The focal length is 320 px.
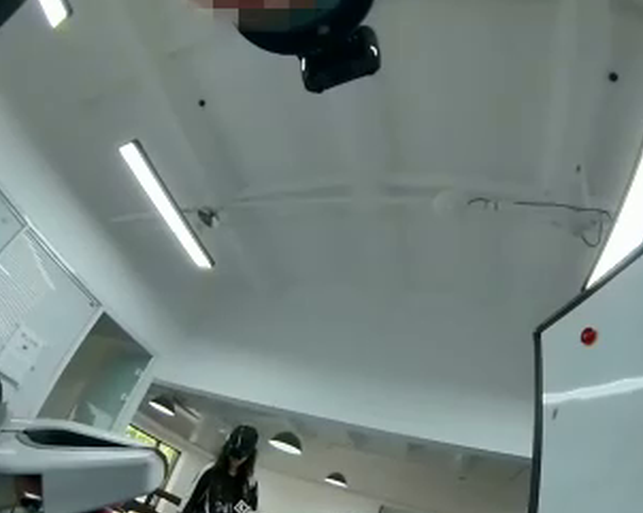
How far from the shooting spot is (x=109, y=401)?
3.15 meters

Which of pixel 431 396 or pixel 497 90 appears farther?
pixel 431 396

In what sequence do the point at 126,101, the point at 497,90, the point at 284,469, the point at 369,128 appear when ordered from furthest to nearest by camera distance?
the point at 284,469 → the point at 126,101 → the point at 369,128 → the point at 497,90

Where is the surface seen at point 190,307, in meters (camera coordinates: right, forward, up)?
(-1.782, 4.239, -0.623)

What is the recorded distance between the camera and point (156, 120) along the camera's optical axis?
299.2 cm

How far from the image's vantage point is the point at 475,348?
3.07 m

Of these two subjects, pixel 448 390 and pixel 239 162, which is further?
pixel 239 162

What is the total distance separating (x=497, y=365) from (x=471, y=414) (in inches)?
24.80

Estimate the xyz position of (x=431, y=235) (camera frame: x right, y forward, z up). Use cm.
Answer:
(100.3, 294.6, 22.6)

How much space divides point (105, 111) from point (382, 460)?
21.173ft

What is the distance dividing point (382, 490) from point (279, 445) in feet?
7.40

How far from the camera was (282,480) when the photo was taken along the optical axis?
5401 mm

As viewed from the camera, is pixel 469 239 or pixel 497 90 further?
pixel 469 239

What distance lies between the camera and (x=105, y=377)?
3340 millimetres

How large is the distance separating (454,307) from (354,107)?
2.31 meters

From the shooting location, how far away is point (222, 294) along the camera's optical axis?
4314 mm

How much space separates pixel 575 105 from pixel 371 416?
9.944ft

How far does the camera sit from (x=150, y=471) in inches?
5.75

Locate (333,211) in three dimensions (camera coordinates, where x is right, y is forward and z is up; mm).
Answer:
(109, 3179, 431)

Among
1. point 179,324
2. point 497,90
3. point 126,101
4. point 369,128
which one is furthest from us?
point 179,324

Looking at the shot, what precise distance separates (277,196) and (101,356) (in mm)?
2817

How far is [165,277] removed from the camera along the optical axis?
402.4 centimetres

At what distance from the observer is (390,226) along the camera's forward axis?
3.06 metres
